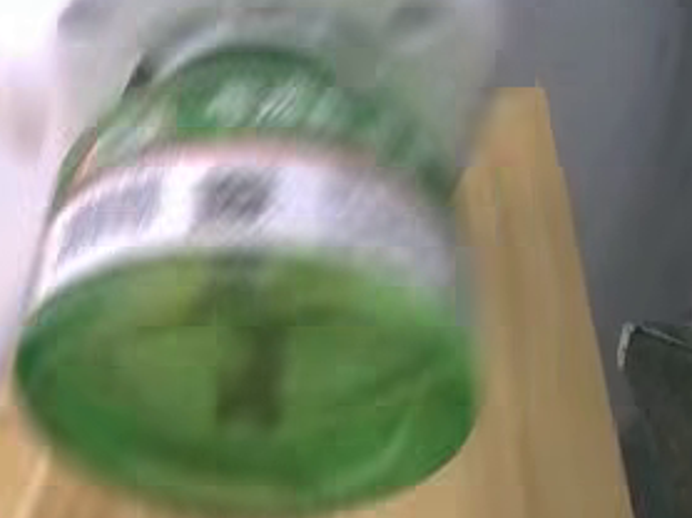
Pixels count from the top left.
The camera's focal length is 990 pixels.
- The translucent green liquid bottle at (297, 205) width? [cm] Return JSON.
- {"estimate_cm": 4.3}
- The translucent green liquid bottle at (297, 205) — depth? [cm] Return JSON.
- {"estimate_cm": 9.0}
